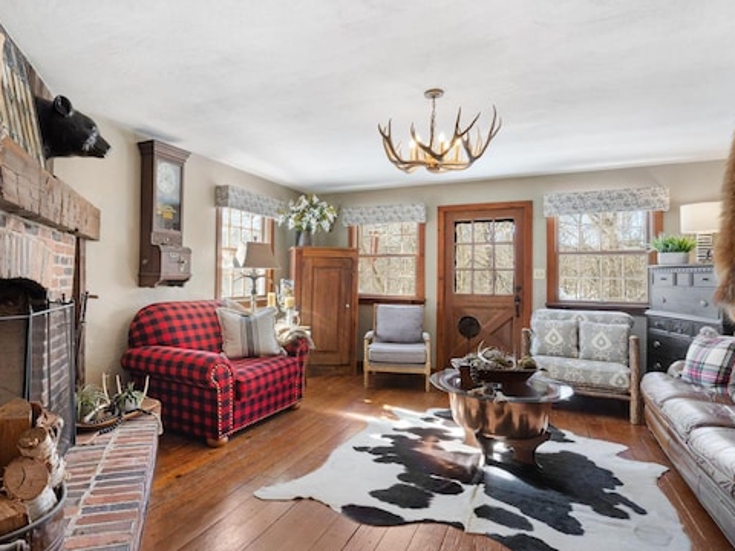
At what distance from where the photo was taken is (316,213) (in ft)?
17.7

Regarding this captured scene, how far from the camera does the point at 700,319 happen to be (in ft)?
12.4

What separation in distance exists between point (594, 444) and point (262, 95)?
3.28m

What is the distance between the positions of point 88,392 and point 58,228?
1035 mm

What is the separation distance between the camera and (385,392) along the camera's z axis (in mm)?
4650

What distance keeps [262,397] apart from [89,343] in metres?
1.34

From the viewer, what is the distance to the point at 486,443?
2869mm

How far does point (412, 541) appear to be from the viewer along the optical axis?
206 cm

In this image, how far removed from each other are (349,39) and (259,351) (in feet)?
8.60

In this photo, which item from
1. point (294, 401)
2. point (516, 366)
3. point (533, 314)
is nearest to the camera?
point (516, 366)

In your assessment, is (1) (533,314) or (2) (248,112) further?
(1) (533,314)

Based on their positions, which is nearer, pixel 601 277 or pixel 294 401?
pixel 294 401

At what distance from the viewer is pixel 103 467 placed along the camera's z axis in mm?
1947

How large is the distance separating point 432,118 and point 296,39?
1308mm

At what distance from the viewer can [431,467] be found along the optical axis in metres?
2.83

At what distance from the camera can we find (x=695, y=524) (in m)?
2.34

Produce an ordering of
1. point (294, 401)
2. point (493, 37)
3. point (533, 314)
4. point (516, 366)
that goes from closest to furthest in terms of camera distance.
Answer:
point (493, 37)
point (516, 366)
point (294, 401)
point (533, 314)

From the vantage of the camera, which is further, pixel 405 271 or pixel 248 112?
pixel 405 271

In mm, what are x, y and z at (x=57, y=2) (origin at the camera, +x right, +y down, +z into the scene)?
(-1308, -1153, 1767)

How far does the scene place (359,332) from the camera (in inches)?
235

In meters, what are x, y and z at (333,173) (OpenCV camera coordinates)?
(-0.40, -1.14, 5.03)

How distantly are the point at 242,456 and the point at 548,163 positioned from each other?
3887mm

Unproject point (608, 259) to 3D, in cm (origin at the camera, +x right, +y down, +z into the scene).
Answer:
(252, -18, 504)
